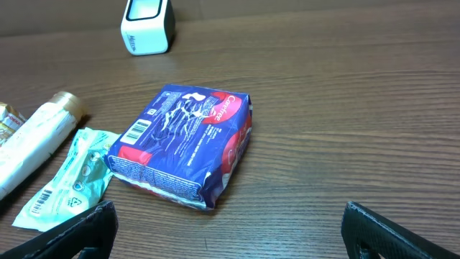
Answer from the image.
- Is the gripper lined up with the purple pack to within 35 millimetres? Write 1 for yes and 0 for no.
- 0
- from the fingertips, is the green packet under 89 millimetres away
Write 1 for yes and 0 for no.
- 0
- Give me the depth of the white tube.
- approximately 283 millimetres
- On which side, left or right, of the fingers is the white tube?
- left
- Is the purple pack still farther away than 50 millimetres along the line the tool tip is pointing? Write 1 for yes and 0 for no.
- 1
